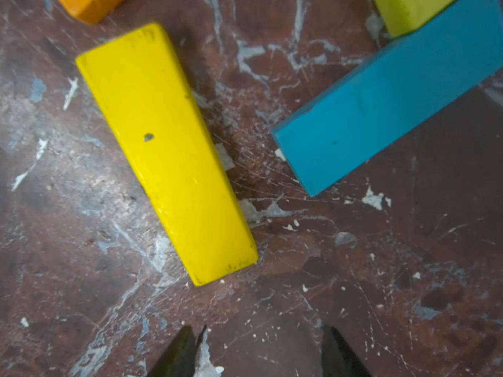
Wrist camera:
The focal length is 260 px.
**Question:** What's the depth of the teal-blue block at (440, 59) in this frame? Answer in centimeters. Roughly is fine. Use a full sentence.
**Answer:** The z-distance from the camera to the teal-blue block at (440, 59) is 10 centimeters.

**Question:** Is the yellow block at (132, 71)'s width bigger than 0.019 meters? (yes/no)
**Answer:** yes

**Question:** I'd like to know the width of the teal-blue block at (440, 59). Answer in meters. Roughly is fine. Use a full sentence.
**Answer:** The true width of the teal-blue block at (440, 59) is 0.03 meters.

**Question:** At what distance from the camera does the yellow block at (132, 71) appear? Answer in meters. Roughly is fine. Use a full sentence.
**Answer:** Relative to the camera, the yellow block at (132, 71) sits at a depth of 0.09 meters.

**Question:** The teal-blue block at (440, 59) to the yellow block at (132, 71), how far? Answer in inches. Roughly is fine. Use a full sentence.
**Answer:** The yellow block at (132, 71) lies at a distance from the teal-blue block at (440, 59) of about 4 inches.

